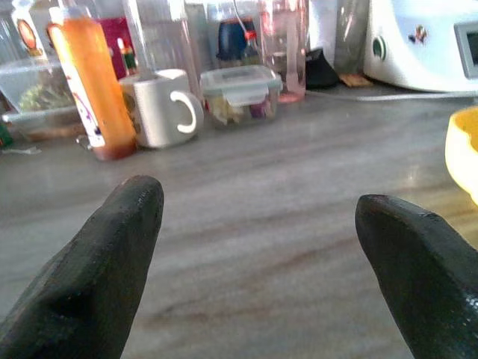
the mug width, estimated (meters) ... 0.08
lens-to-orange sauce bottle distance (meters) ... 0.31
nearest to cam (the mug|the white kitchen machine) ... mug
